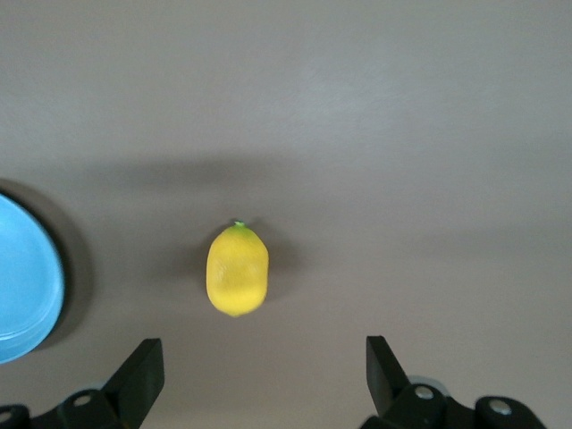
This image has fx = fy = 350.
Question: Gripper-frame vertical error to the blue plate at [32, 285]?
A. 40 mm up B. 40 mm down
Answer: B

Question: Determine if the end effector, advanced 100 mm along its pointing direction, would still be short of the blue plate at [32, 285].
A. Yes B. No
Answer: A

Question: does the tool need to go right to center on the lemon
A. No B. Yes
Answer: A

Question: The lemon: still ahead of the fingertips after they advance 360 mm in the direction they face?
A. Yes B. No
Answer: B

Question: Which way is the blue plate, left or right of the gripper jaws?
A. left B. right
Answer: A

